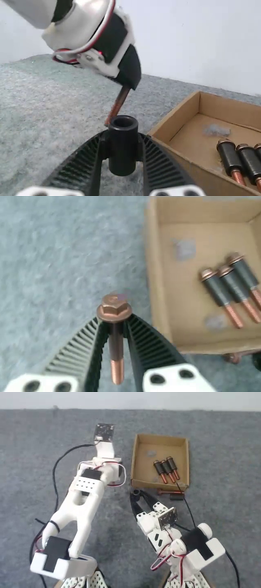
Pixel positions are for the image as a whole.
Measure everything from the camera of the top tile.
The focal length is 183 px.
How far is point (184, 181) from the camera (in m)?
0.079
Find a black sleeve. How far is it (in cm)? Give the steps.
Location: (122, 153)
Opposite edges: (120, 115), (123, 176)
Span in the image = √((123 − 120)² + (176 − 115)²) = 61 px
True span ≈ 3.7 cm
Distance = focal length × true span ÷ span in the image = 183 × 3.7 ÷ 61 = 11.1 cm
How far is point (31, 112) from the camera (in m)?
0.304
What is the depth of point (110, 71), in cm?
15.5
